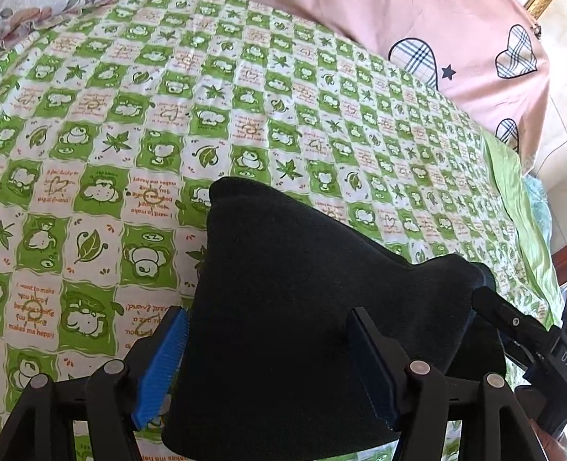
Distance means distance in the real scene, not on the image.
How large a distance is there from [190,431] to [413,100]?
0.61 m

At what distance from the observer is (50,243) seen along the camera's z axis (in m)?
0.14

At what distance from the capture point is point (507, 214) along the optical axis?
0.51 metres

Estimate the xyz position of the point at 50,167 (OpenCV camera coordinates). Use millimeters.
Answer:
(-183, -52, 163)

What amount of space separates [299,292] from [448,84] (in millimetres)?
711

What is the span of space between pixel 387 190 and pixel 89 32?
43.2cm

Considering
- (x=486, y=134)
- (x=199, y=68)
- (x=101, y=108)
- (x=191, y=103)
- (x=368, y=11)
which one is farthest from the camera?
(x=486, y=134)

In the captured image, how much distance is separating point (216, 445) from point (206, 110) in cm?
27.3

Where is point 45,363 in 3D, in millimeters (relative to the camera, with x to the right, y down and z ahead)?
(-136, 77, 105)

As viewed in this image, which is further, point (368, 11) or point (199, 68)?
point (368, 11)

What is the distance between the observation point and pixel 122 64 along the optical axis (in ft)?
0.76

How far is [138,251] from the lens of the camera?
0.557 feet

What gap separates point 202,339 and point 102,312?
0.08 metres

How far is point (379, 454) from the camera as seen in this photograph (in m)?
0.17

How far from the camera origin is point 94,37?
225 mm

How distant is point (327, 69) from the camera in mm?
390

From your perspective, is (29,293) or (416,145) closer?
(29,293)

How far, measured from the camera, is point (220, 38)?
1.013 feet

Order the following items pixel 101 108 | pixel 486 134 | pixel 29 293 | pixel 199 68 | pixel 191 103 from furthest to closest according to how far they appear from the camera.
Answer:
pixel 486 134 > pixel 199 68 > pixel 191 103 > pixel 101 108 > pixel 29 293

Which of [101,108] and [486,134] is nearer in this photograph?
[101,108]

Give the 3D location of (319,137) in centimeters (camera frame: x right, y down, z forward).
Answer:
(4.3, -10.9, 31.7)

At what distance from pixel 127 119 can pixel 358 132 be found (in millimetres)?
300

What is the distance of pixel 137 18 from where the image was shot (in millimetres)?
264
